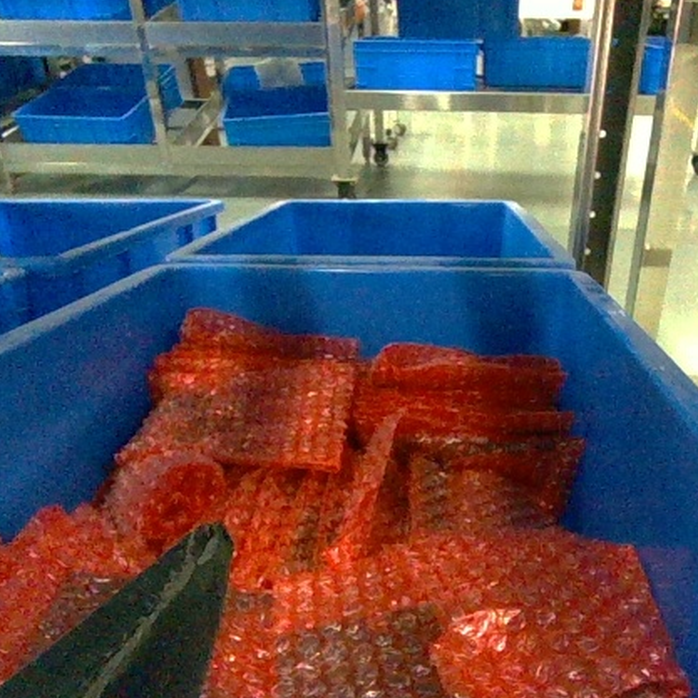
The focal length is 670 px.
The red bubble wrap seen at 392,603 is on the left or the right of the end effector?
The red bubble wrap seen at 392,603? left.
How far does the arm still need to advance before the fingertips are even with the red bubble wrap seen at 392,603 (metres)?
Roughly 0.118 m.
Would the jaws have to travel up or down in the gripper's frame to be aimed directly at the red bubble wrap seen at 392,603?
It's down.
